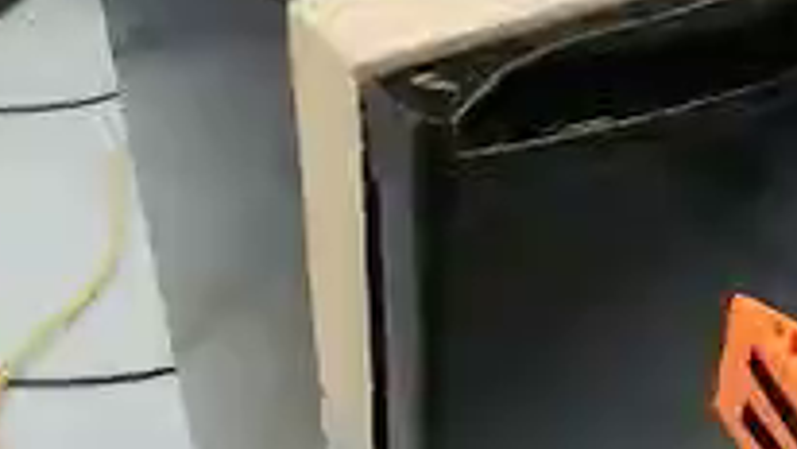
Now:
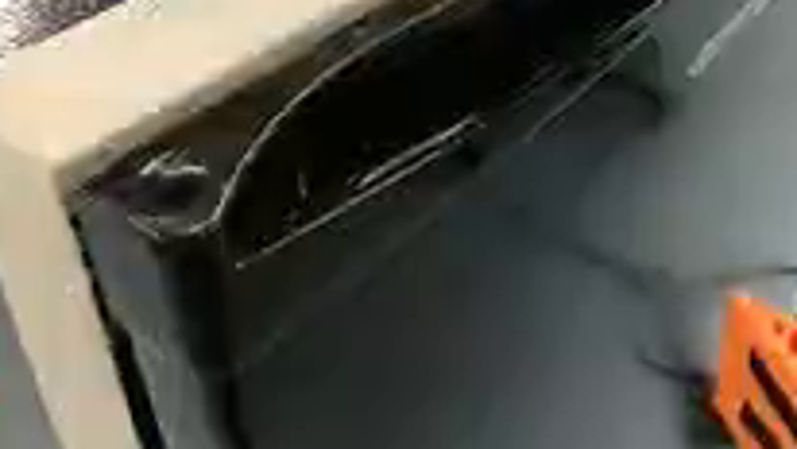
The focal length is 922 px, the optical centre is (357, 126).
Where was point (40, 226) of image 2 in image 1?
[337, 103]
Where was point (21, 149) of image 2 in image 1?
[337, 47]
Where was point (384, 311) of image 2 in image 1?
[565, 225]
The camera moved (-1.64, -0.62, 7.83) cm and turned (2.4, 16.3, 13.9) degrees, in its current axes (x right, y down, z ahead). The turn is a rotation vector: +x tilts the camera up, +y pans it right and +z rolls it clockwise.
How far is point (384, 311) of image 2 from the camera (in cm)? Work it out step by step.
Match in image 1: (565, 225)
Lens distortion: small
With the camera's turn undone = (565, 225) rotated by (-2.4, -16.3, -13.9) degrees = (324, 241)
Parallax in y = 241 - 311 = -70 px
Pixels from centre = 241 - 126 = 115 px
Depth = (focal length * move down - pixels from centre * move ahead) / parallax = (922 * (-0.62) - 115 * 7.83) / (-70) = (-571.64 - 900.45) / (-70) = -1472.09 / (-70) = 21.0 cm
